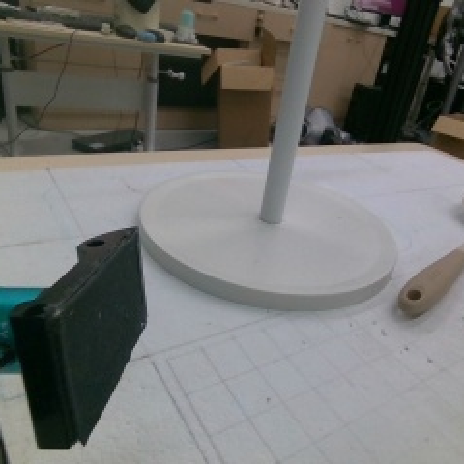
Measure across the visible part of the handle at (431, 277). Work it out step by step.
Physical size ~ 2.1 cm
Edge pixels: (423, 269), (445, 291)
Size in the image = sqrt((445 - 423)**2 + (291 - 269)**2) = 31 px
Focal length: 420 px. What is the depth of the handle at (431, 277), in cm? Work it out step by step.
Depth = focal length * physical size / size in the image = 420 * 2.1 / 31 = 28.5 cm
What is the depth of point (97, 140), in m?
2.274
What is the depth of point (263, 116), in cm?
231.3
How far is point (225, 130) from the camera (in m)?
2.288
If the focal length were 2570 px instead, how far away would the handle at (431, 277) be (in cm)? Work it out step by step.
Depth = focal length * physical size / size in the image = 2570 * 2.1 / 31 = 174.1 cm
